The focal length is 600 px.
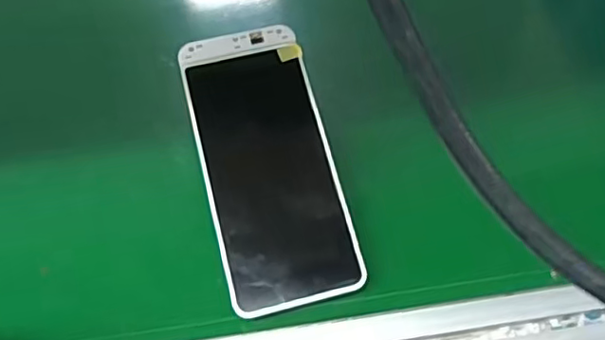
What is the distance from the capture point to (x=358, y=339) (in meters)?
0.359

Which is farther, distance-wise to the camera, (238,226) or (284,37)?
(284,37)

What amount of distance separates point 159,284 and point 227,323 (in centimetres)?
5.2

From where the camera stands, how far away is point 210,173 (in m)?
0.376

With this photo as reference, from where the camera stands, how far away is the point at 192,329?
362mm

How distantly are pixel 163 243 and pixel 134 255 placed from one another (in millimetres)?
21

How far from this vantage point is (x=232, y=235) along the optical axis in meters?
0.363

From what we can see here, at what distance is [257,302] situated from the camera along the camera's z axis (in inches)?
13.84

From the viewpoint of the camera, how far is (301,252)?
364 mm

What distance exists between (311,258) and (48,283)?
0.542 ft

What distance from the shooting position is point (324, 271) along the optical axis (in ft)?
1.186

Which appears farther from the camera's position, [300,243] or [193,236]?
[193,236]

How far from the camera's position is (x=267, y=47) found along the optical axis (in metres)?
0.406

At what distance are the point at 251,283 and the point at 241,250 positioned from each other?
0.021 meters

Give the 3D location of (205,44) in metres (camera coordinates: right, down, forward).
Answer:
(-0.065, -0.084, 0.402)

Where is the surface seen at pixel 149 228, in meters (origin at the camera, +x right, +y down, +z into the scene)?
(-0.106, 0.040, 0.418)

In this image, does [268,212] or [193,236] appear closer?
[268,212]

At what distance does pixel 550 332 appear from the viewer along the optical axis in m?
0.356

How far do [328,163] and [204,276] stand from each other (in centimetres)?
10.9

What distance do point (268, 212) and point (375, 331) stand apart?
0.096m

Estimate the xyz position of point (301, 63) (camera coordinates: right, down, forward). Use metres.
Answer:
(-0.001, -0.071, 0.403)
